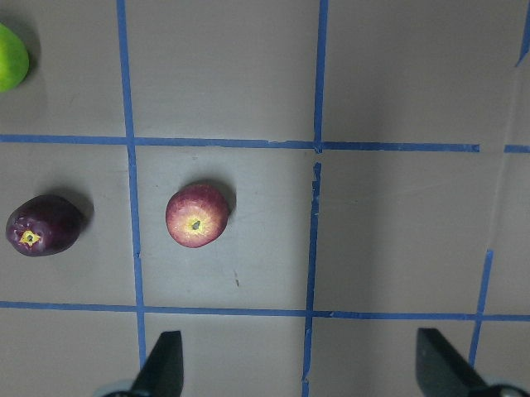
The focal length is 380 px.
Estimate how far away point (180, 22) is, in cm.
45.6
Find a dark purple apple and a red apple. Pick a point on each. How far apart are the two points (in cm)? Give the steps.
Dark purple apple: at (43, 226), depth ≈ 44.2 cm
Red apple: at (196, 226), depth ≈ 45.3 cm
Gap across the image ≈ 17.5 cm
Depth gap = 45.3 - 44.2 = 1.1 cm
Distance = √(gap across the image² + depth gap²) = √(17.5² + 1.1²) = 17.5 cm
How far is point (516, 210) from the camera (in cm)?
50.6
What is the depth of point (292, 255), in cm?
52.6
